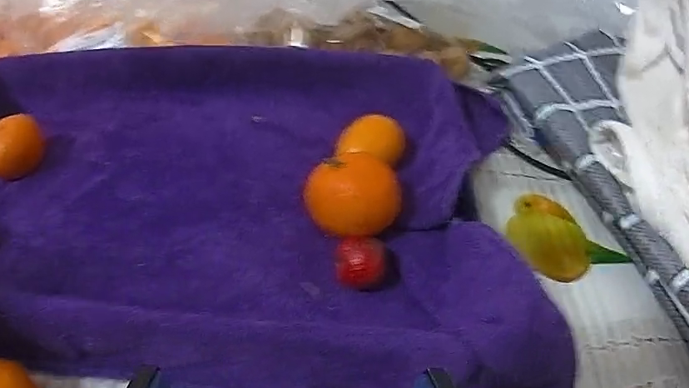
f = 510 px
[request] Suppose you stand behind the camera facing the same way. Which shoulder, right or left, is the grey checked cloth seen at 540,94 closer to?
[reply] right
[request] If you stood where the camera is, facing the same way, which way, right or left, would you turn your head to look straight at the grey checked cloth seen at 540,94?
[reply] right
